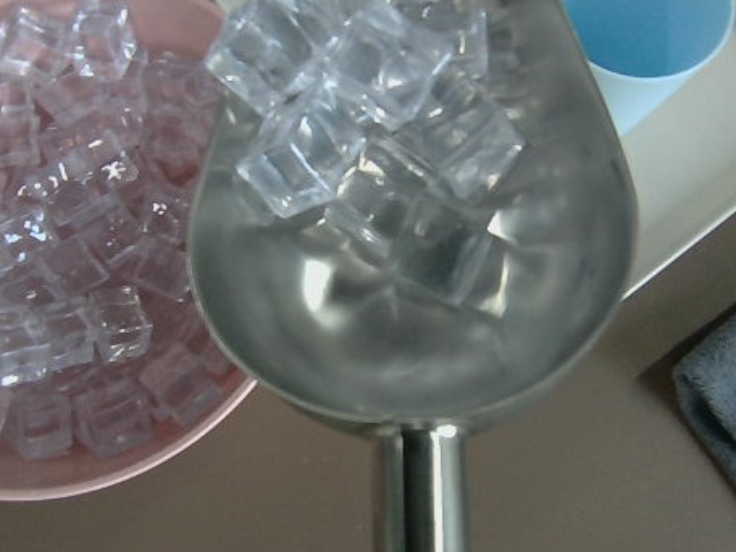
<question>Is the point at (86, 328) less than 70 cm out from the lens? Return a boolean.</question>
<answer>True</answer>
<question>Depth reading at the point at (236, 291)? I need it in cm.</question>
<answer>~15.4 cm.</answer>
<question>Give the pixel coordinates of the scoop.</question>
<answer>(404, 328)</answer>
